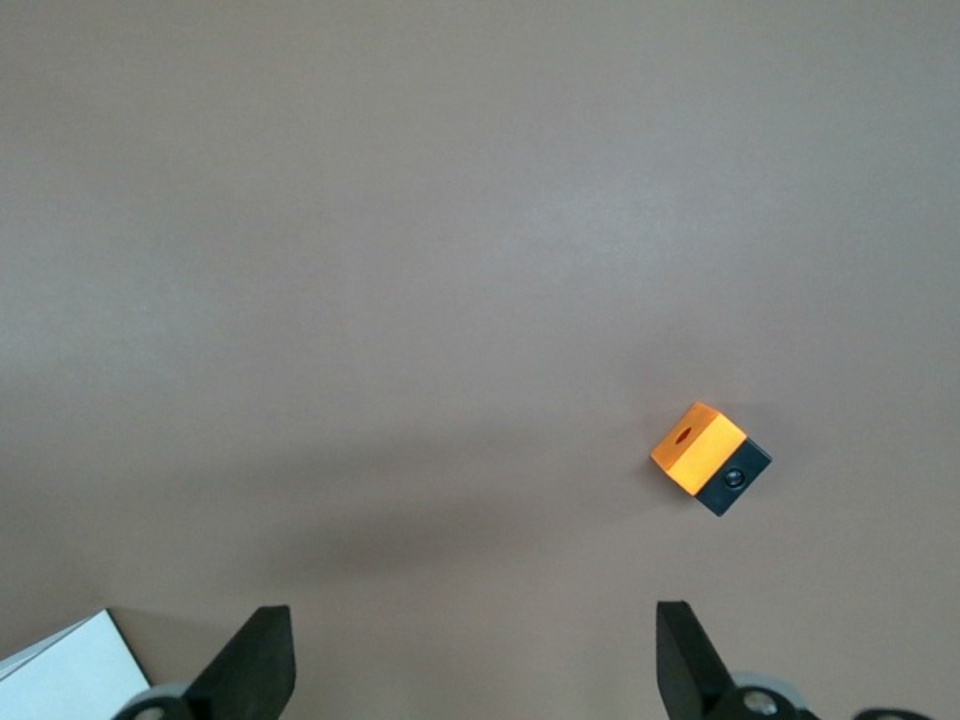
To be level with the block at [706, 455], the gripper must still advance 373 mm.
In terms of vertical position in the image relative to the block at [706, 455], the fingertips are further down.
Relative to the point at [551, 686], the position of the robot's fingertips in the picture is higher.
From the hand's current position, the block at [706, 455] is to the right.
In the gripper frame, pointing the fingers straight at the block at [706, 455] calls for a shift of 181 mm right and 44 mm down.
